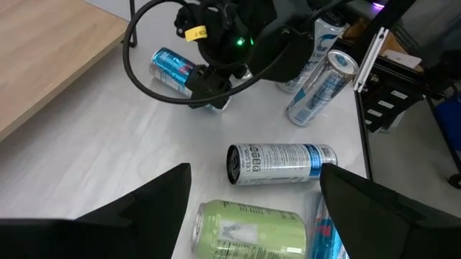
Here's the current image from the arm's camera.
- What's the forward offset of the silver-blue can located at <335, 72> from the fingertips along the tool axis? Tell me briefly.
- 258 millimetres in the pointing direction.
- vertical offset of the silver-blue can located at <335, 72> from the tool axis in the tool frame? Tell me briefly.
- Just 21 millimetres up.
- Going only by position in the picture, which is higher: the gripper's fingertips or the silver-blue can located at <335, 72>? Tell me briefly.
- In the picture, the silver-blue can located at <335, 72> appears higher than the gripper's fingertips.
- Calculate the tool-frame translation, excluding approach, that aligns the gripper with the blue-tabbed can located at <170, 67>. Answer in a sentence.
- That's 109 millimetres to the left and 25 millimetres up.
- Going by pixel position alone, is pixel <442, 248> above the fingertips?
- No.
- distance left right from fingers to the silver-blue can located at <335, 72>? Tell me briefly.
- Probably 141 millimetres to the right.
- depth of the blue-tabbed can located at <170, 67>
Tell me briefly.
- About 366 millimetres from the camera.
